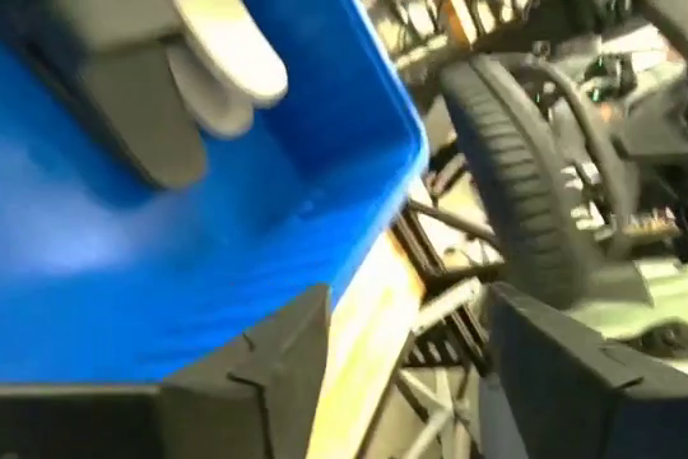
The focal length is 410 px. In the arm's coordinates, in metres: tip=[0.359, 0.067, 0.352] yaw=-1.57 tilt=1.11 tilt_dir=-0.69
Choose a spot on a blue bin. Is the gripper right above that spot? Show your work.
Blue bin: at (126, 272)
Where the gripper would land: (22, 375)
Gap right in the image ~ 0.051 m
Gap up in the image ~ 0.097 m
Image right, in the arm's axes = (cos(yaw), sin(yaw)) = (cos(-1.57), sin(-1.57)) = (0.001, -1.000)
Image up, in the arm's axes = (-sin(yaw), cos(yaw)) = (1.000, 0.001)
Move = gap right * image right + gap up * image up = 0.051 * (0.001, -1.000) + 0.097 * (1.000, 0.001) = (0.097, -0.051) m
New position = tip + move = (0.359, 0.067) + (0.097, -0.051) = (0.456, 0.016) m
Distance to move = sqrt(0.097**2 + (-0.051)**2) = 0.110 m
Lined up (within 0.02 m)? 0.110 >= 0.02, so no
